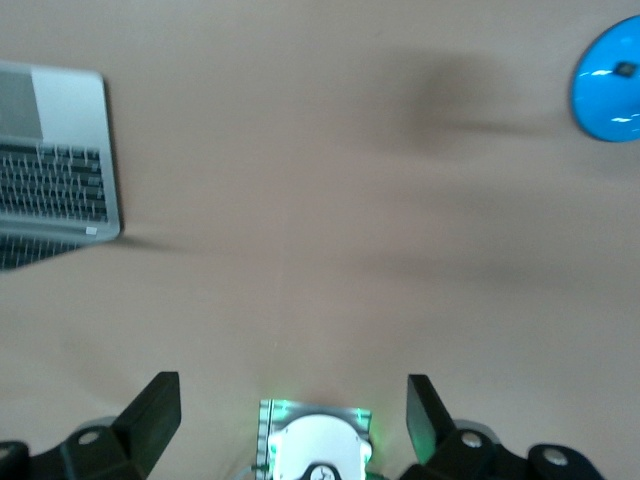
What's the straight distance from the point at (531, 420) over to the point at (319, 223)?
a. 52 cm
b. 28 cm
a
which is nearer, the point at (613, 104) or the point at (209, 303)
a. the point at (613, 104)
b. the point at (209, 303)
a
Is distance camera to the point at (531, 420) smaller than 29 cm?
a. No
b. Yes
a
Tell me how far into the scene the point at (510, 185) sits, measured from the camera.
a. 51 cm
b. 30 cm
a
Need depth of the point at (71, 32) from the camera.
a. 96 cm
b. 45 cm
b
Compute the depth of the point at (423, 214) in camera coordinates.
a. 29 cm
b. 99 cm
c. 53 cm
c
